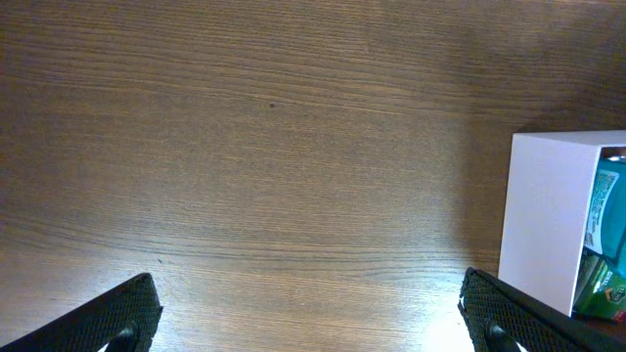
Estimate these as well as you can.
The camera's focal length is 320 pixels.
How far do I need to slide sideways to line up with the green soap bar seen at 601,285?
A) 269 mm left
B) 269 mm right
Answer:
B
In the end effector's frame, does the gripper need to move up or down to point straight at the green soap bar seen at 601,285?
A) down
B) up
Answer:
A
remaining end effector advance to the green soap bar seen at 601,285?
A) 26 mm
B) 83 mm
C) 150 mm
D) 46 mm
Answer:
C
